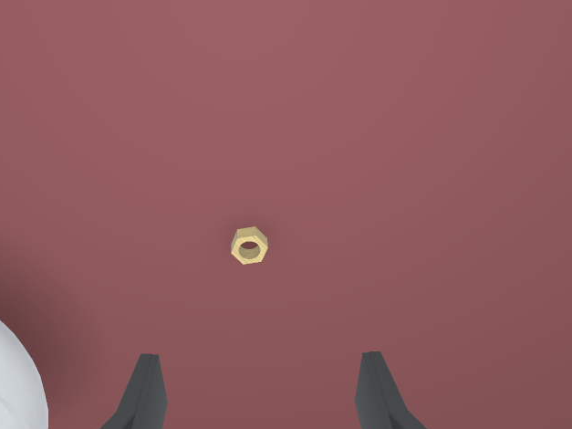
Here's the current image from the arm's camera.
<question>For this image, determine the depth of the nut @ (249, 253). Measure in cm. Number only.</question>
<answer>20.2</answer>
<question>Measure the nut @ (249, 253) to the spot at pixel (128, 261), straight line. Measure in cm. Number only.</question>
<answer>6.4</answer>
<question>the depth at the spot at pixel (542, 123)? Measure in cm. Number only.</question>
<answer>18.6</answer>
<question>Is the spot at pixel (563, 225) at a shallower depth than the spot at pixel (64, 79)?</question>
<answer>No.</answer>
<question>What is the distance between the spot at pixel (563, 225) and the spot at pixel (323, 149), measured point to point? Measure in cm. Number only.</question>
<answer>13.4</answer>
